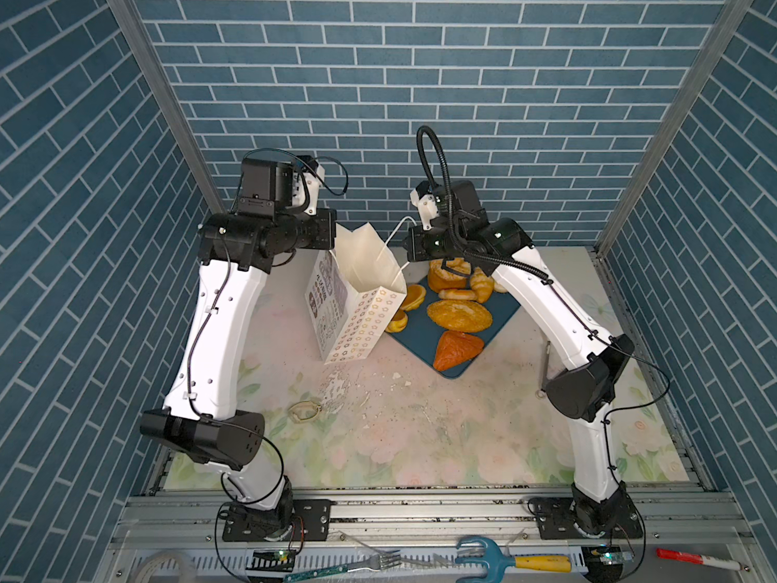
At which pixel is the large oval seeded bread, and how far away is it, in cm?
(444, 313), 101.8 cm
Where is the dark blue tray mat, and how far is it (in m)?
(441, 333), 1.016 m
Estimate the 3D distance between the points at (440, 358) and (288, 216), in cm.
54.5
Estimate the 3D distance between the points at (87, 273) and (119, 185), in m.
0.20
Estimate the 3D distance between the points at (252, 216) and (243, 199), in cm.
2.4
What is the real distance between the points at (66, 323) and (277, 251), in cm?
42.7
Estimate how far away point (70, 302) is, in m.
0.65
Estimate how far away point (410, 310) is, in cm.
105.4
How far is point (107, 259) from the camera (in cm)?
72.8
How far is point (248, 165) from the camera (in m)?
0.49
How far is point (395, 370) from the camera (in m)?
0.98
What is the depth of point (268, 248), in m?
0.47
